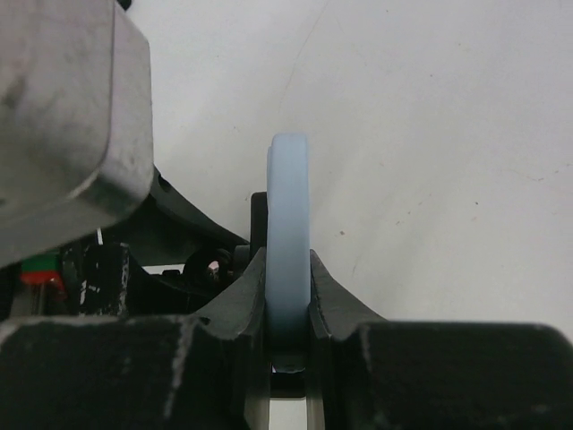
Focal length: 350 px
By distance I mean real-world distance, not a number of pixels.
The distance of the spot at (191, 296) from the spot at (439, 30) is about 439 millimetres.
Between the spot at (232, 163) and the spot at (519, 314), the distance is 317 millimetres.
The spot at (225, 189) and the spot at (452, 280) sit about 244 millimetres from each other.
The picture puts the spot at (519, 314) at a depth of 317 millimetres.
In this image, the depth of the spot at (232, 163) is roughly 380 millimetres.
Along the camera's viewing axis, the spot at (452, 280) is 330 millimetres out.
